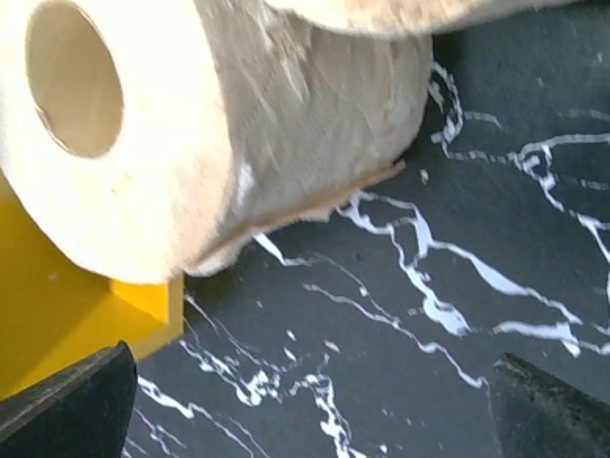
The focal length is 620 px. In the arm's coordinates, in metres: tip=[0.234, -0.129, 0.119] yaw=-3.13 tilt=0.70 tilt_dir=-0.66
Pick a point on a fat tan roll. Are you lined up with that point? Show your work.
Fat tan roll: at (168, 118)
Where the gripper would land if lowered vertically: (470, 234)
Offset right in the picture ~ -0.039 m
Offset up in the picture ~ 0.055 m
Picture right, in the arm's axes = (cos(yaw), sin(yaw)) = (cos(-3.13), sin(-3.13)) = (-1.000, -0.012)
Picture up, in the arm's axes = (-sin(yaw), cos(yaw)) = (0.012, -1.000)
Move = offset right * picture right + offset up * picture up = -0.039 * (-1.000, -0.012) + 0.055 * (0.012, -1.000) = (0.040, -0.055) m
New position = tip + move = (0.234, -0.129) + (0.040, -0.055) = (0.274, -0.184) m
Distance to move = sqrt(0.040**2 + (-0.055)**2) = 0.068 m
Lined up (within 0.02 m)? 0.068 >= 0.02, so no
